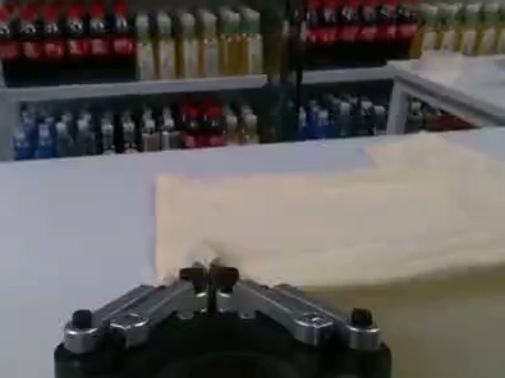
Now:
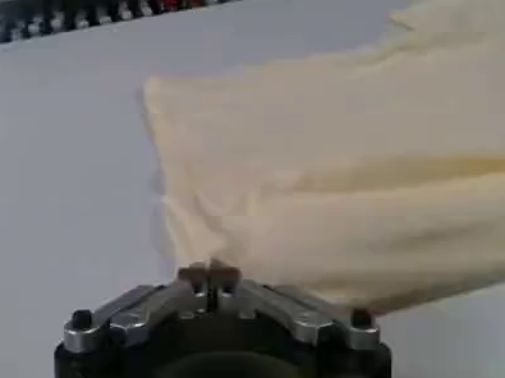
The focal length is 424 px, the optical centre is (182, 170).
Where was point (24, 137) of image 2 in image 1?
[43, 273]
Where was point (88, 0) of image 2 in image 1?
[116, 104]
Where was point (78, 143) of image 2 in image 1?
[95, 289]
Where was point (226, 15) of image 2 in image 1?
[247, 158]
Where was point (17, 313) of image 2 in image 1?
out of view
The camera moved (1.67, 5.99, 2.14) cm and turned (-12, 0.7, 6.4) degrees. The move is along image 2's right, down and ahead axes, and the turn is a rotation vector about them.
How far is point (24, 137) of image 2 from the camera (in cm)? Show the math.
In image 1: (43, 273)
Lens distortion: small
Without the rotation = (43, 273) rotated by (12, -0.7, -6.4) degrees = (49, 197)
Parallax in y = 197 - 137 = 60 px
Pixels from centre = 197 - 170 = 27 px
Depth = (focal length · move down - pixels from centre · move ahead) / parallax = (424 · 5.99 - 27 · 2.14) / 60 = (2539.76 - 57.78) / 60 = 2481.98 / 60 = 41.4 cm
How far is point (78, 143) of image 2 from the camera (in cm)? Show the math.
In image 1: (95, 289)
Lens distortion: small
Without the rotation = (95, 289) rotated by (12, -0.7, -6.4) degrees = (101, 206)
Parallax in y = 206 - 143 = 63 px
Pixels from centre = 206 - 170 = 36 px
Depth = (focal length · move down - pixels from centre · move ahead) / parallax = (424 · 5.99 - 36 · 2.14) / 63 = (2539.76 - 77.04) / 63 = 2462.72 / 63 = 39.1 cm
